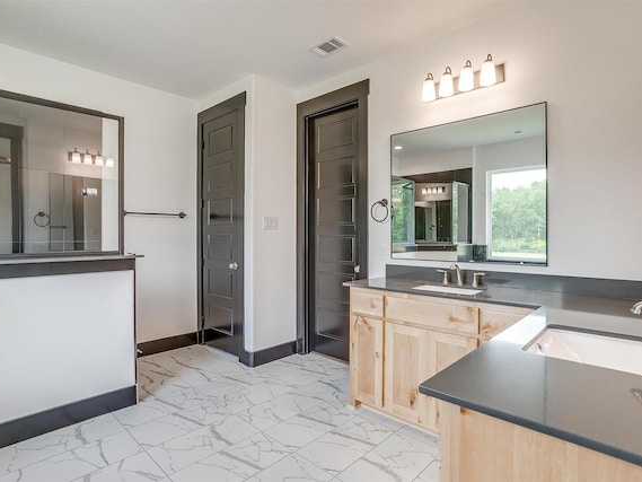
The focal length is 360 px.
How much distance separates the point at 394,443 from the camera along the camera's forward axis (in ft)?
6.90

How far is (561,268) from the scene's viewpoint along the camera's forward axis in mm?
2115

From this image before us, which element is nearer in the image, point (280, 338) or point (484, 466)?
point (484, 466)

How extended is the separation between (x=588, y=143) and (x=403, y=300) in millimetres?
1361

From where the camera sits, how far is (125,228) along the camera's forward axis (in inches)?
139

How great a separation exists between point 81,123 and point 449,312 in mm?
3203

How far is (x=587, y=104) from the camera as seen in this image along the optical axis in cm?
202

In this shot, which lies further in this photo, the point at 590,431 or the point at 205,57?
the point at 205,57

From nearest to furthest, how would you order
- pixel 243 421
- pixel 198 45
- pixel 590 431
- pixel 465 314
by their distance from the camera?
pixel 590 431 → pixel 465 314 → pixel 243 421 → pixel 198 45

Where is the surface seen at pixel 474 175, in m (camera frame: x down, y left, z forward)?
(-0.45, -1.06, 2.49)

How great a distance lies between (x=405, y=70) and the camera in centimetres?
284

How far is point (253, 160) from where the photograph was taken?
3361 mm

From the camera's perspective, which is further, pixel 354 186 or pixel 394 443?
pixel 354 186

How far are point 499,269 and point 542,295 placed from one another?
1.22 feet

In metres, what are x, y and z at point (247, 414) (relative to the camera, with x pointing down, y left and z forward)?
(1.17, 0.49, 2.46)

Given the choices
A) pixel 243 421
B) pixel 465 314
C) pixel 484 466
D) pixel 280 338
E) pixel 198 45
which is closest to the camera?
pixel 484 466

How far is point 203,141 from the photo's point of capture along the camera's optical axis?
4039mm

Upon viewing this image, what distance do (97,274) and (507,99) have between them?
2915mm

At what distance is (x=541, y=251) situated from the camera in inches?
85.8

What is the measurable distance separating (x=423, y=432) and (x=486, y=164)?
5.79ft

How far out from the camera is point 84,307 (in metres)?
2.39

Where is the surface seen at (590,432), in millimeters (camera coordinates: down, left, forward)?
(348, -489, 654)

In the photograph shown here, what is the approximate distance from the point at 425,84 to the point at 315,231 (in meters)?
1.71
